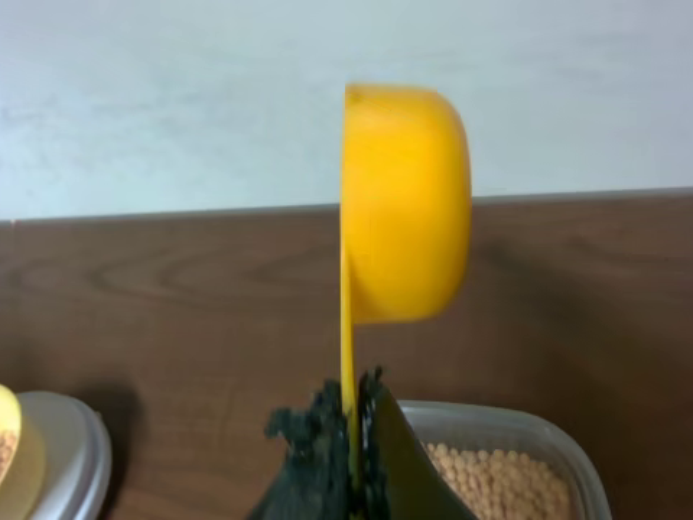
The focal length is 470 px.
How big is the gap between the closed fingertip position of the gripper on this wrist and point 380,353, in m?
0.290

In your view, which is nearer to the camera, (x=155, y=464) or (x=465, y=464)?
(x=465, y=464)

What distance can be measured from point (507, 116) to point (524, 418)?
290mm

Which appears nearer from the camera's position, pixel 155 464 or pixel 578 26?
pixel 155 464

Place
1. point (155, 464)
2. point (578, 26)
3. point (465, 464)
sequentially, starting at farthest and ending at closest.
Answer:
point (578, 26) → point (155, 464) → point (465, 464)

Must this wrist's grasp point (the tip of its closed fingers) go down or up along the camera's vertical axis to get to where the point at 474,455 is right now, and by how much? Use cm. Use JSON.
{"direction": "down", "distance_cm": 7.6}

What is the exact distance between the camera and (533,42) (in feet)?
1.269

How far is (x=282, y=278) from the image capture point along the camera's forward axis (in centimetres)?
46.1

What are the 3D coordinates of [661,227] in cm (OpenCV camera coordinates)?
(28.6, -3.0, 42.6)

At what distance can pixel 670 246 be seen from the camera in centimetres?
40.8

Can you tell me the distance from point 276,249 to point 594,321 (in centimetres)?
30.1

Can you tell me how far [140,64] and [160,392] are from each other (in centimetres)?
30.7

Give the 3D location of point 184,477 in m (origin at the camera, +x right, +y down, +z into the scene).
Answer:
(-0.117, 0.156, 0.334)

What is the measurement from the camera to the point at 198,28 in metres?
0.413

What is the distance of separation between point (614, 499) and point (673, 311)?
6.38 inches

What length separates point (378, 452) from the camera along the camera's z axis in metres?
0.067

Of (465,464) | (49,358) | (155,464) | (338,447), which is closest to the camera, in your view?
(338,447)

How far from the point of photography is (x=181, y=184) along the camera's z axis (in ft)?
1.781

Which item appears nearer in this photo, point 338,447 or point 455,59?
point 338,447

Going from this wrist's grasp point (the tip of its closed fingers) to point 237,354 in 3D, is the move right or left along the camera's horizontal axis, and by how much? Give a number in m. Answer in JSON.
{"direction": "left", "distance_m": 0.093}

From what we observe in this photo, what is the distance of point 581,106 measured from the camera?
419mm

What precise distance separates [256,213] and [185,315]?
0.504ft

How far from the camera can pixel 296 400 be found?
362mm

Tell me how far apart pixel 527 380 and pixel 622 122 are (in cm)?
25.6

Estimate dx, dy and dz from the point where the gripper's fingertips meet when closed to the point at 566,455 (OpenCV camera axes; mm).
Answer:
(112, 64, 141)

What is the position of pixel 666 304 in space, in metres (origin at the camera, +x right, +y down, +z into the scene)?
(0.251, 0.035, 0.368)

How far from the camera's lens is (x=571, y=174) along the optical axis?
1.529ft
